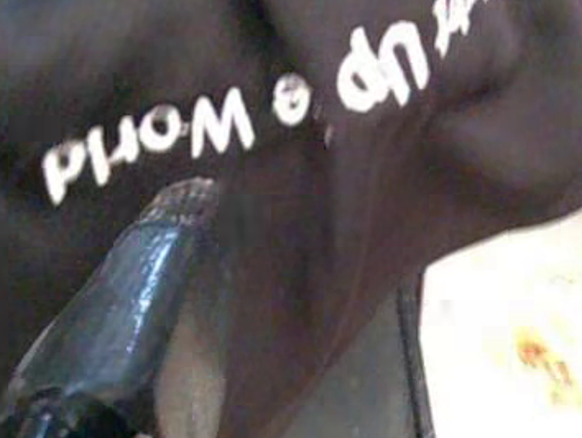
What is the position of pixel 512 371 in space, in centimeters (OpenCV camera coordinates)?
(26.9, 18.4, 79.4)

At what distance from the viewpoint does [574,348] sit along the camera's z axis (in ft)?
2.632

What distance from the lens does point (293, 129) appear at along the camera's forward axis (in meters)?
0.153

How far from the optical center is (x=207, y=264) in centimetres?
7.6

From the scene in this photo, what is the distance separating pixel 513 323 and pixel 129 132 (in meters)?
0.757

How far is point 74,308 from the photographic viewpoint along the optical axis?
0.067m

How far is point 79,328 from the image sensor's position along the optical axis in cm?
6.4

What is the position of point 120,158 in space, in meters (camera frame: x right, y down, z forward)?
(-0.035, -0.012, 0.139)

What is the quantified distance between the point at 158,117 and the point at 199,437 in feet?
0.270

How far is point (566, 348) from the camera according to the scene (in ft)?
2.632

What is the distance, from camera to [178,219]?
79mm

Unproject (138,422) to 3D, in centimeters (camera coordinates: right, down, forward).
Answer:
(-1.3, 1.8, 6.0)

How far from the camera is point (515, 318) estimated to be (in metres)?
0.814

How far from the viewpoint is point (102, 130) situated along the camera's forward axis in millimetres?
135
